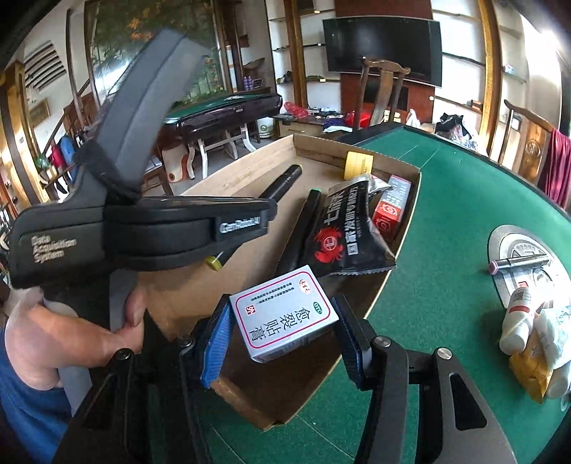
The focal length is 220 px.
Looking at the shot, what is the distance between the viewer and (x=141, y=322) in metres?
0.093

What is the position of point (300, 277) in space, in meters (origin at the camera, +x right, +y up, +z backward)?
(0.009, -0.018, -0.112)

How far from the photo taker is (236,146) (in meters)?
2.512

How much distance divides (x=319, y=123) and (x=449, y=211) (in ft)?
7.206

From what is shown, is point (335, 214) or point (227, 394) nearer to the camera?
point (227, 394)

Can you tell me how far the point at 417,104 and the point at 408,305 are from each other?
2246 mm

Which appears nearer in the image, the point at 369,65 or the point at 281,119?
the point at 369,65

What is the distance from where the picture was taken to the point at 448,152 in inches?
15.02

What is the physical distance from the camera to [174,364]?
0.197 ft

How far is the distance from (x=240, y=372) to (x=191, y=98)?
3173mm

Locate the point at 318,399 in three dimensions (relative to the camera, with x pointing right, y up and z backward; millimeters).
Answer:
(22, -97, -109)

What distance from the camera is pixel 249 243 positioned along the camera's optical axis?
202 mm

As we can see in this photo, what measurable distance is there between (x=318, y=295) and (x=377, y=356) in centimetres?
4.3

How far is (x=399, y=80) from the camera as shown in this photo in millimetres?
791

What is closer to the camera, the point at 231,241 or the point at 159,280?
the point at 231,241

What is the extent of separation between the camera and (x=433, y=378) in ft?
0.176

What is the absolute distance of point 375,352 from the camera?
0.069 metres

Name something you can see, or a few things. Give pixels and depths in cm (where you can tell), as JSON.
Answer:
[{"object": "green felt tabletop", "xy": [446, 214], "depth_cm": 22.2}, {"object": "white bottle", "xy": [516, 321]}]
